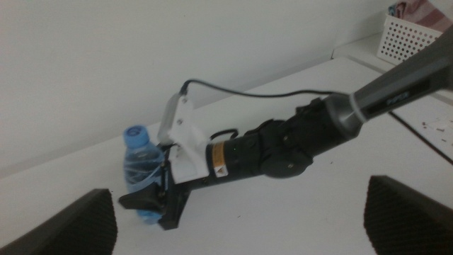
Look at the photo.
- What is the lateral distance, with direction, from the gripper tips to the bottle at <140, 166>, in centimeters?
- left by 11.6 cm
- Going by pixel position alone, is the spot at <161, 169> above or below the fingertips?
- above
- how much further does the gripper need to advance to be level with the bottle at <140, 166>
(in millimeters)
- 273 mm
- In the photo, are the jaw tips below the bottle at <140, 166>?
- yes
